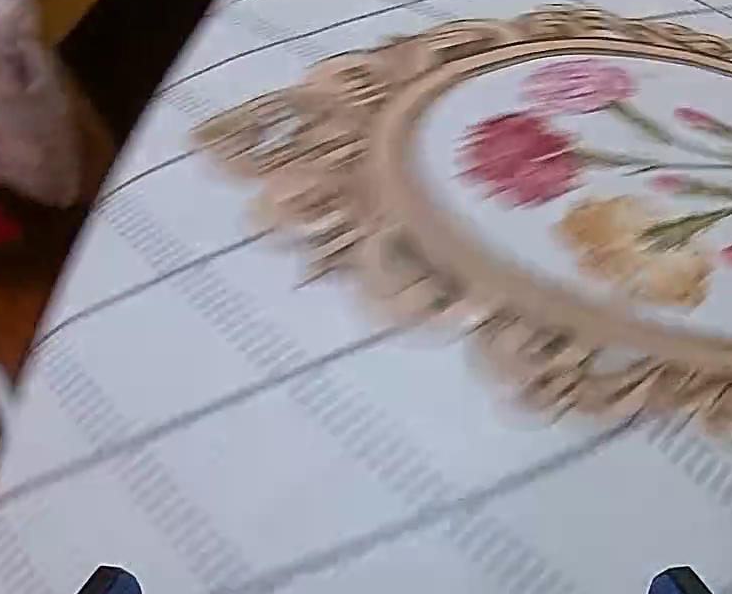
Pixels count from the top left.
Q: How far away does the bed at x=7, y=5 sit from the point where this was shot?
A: 46.2 cm.
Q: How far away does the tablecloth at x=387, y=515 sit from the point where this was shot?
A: 16.3 cm.
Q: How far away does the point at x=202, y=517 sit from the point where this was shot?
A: 17.0 cm.
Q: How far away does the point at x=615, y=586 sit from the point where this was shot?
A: 14.3 cm.
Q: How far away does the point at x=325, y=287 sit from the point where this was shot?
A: 20.5 cm.
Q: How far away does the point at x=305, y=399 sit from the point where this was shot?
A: 18.5 cm.
